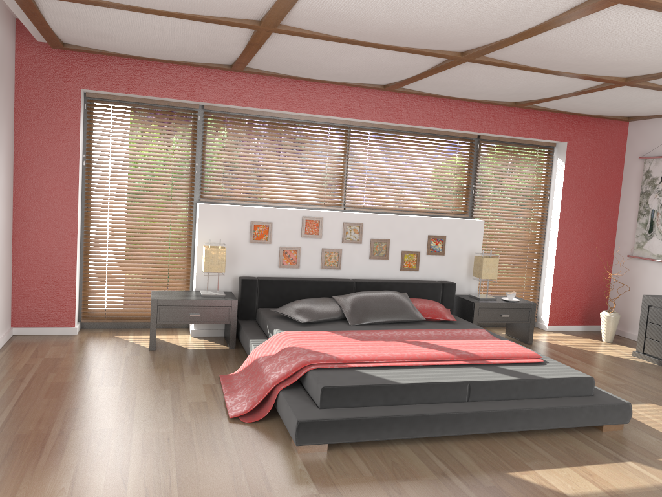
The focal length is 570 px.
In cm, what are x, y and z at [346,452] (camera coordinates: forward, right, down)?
(307, 8, 109)

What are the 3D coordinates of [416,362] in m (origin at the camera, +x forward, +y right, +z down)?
(3.69, 0.55, 0.73)

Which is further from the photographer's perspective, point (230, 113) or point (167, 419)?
point (230, 113)

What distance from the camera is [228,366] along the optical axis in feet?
14.4

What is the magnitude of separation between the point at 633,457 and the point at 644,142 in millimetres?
4172

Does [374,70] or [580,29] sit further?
[374,70]

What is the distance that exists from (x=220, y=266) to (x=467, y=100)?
2.87 m

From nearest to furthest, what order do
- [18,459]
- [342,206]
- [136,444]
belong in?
[18,459]
[136,444]
[342,206]

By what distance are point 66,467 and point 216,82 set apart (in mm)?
3491

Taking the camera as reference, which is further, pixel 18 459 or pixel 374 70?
pixel 374 70

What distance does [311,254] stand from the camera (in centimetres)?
545

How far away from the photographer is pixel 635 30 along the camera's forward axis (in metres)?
3.07

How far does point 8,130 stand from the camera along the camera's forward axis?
4.53 metres

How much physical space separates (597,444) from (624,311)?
3.51m

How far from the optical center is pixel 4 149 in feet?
14.5

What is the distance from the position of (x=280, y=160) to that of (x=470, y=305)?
7.62 ft

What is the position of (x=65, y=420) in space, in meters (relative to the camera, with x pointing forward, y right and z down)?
(3.23, -1.50, 0.97)

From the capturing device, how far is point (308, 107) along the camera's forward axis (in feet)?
17.7

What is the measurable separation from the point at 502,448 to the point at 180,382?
2.15 metres

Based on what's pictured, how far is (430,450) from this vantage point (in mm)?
3161

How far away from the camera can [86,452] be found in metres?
2.88

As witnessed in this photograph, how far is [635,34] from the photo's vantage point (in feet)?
10.3

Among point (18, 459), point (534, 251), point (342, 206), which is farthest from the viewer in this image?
point (534, 251)
